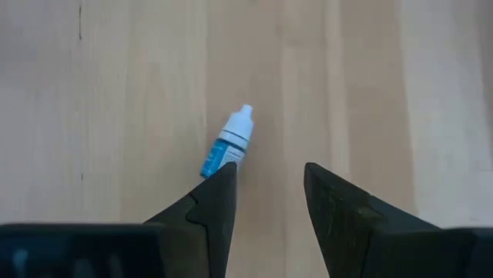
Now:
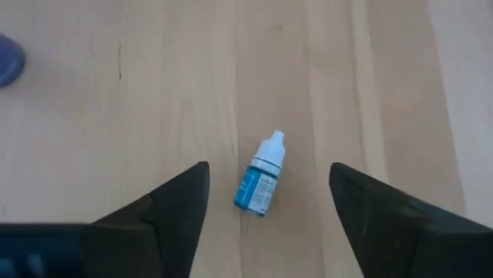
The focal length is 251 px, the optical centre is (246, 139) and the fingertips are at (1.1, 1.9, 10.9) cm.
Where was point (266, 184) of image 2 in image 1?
[233, 156]
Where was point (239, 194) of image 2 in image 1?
[206, 165]
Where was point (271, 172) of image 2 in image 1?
[239, 145]
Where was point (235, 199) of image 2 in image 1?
[201, 171]
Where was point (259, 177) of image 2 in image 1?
[226, 149]
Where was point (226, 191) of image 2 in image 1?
[193, 162]
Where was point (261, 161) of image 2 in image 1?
[229, 134]
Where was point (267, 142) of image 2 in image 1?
[236, 115]
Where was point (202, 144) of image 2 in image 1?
[168, 113]
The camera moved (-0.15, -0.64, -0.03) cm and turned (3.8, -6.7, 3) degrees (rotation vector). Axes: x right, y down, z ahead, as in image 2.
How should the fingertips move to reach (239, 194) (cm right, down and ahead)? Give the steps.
Match in image 1: (206, 165)
Lens distortion: small
Without the rotation = (206, 165) rotated by (-3.8, 6.7, -3) degrees = (237, 183)
Parallax in y = 183 − 194 = -11 px
Pixels from centre = 183 − 139 = 44 px
Depth = (focal length × move down − pixels from centre × move ahead) / parallax = (251 × (-0.64) − 44 × (-0.03)) / (-11) = (-160.64 − (-1.32)) / (-11) = -159.32 / (-11) = 14.5 cm
Right of the camera = (x − centre x) × depth / focal length = (239 − 246) × 14.5 / 251 = -0.4 cm
Down from the camera = (y − centre y) × depth / focal length = (194 − 139) × 14.5 / 251 = 3.2 cm
From the fingertips = (right, down, depth) − fingertips = (-0.4, 3.2, 14.5) − (1.1, 1.9, 10.9) = (-1.5, 1.3, 3.6) cm
Between the fingers? no
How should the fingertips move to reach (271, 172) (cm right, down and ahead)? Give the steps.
Match in image 1: (239, 145)
Lens distortion: small
Without the rotation = (239, 145) rotated by (-3.8, 6.7, -3) degrees = (269, 161)
Parallax in y = 161 − 172 = -11 px
Pixels from centre = 161 − 139 = 22 px
Depth = (focal length × move down − pixels from centre × move ahead) / parallax = (251 × (-0.64) − 22 × (-0.03)) / (-11) = (-160.64 − (-0.66)) / (-11) = -159.98 / (-11) = 14.5 cm
Right of the camera = (x − centre x) × depth / focal length = (271 − 246) × 14.5 / 251 = 1.4 cm
Down from the camera = (y − centre y) × depth / focal length = (172 − 139) × 14.5 / 251 = 1.9 cm
From the fingertips = (right, down, depth) − fingertips = (1.4, 1.9, 14.5) − (1.1, 1.9, 10.9) = (0.3, 0.0, 3.6) cm
Between the fingers? no
